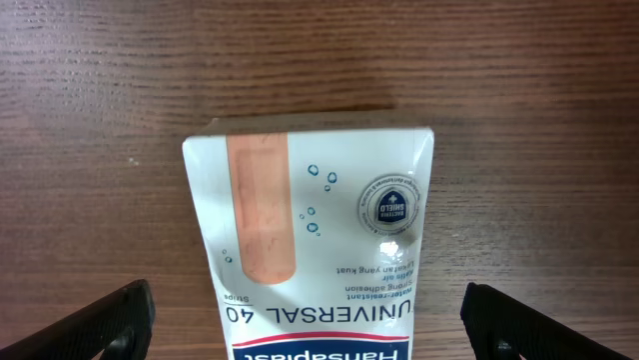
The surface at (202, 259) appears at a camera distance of 6.3 inches.
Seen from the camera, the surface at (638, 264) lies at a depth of 6.5 inches.
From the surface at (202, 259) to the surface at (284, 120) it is 3.4 inches.
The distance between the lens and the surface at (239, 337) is 4.9 inches.
